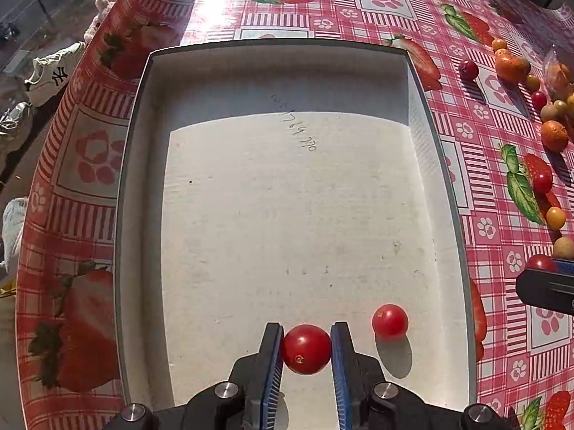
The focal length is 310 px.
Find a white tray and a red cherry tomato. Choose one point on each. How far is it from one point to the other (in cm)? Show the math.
White tray: at (247, 221), depth ≈ 19.5 cm
Red cherry tomato: at (305, 344), depth ≈ 11.1 cm
Offset across the image ≈ 6.6 cm
Depth offset = 19.5 - 11.1 = 8.4 cm
Total distance = sqrt(offset across the image^2 + depth offset^2) = sqrt(6.6^2 + 8.4^2) = 10.7 cm
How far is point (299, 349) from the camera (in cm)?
11.0
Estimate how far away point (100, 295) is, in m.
0.171
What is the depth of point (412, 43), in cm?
25.7
